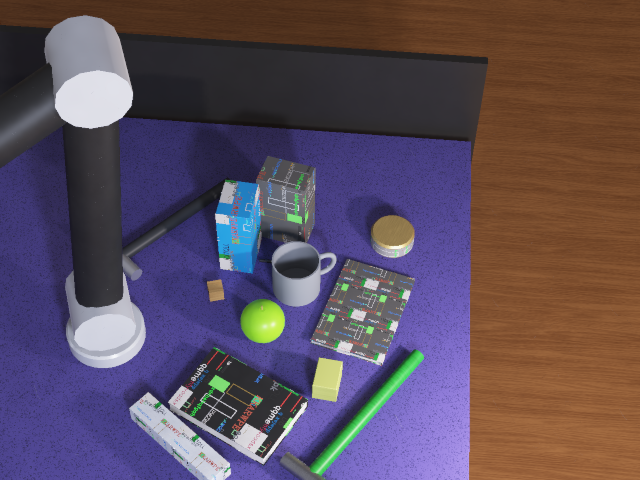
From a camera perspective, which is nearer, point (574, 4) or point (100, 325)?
point (100, 325)

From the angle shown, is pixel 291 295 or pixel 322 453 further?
pixel 291 295

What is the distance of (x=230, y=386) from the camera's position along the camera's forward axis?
2004mm

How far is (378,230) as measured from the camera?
7.268ft

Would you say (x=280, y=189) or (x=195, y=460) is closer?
(x=195, y=460)

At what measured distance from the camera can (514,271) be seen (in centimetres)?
304.1

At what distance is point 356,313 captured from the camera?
212.2 cm

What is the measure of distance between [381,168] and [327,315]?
394 millimetres

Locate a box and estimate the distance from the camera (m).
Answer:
(238, 226), 2.085 m

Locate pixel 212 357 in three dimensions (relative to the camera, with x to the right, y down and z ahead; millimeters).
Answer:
(-191, 209, 2041)

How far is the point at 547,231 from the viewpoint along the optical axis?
3.128 metres

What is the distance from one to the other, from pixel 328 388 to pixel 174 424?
27.1 cm

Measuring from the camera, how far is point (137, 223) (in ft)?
7.431

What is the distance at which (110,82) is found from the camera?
155.6cm

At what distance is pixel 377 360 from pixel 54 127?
759mm

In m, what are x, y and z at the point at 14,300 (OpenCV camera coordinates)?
(-0.572, 0.113, 2.146)

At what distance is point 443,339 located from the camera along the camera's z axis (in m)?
2.101

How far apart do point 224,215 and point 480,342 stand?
3.470ft
